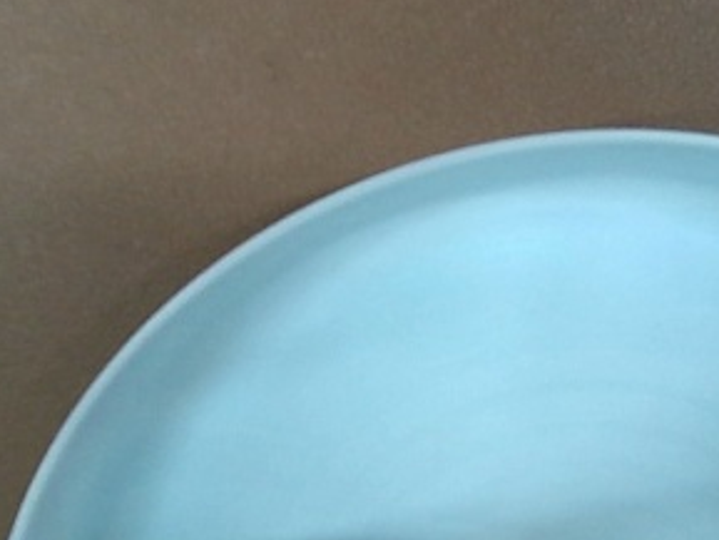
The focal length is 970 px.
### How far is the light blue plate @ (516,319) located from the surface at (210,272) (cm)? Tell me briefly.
The 3D distance between the light blue plate @ (516,319) and the surface at (210,272) comes to 4.7 centimeters.

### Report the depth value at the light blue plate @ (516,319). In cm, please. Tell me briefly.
The distance between the lens and the light blue plate @ (516,319) is 14.6 centimeters.

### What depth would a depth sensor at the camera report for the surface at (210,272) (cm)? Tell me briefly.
Along the camera's viewing axis, the surface at (210,272) is 12.8 centimeters out.

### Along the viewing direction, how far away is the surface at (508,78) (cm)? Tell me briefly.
From the viewpoint of this photo, the surface at (508,78) is 14.1 centimeters away.

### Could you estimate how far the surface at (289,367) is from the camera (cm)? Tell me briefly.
From the viewpoint of this photo, the surface at (289,367) is 14.8 centimeters away.

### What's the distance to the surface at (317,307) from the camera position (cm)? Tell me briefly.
The estimated depth of the surface at (317,307) from the camera is 14.5 centimeters.

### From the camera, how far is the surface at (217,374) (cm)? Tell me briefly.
In camera coordinates, the surface at (217,374) has a depth of 14.6 centimeters.

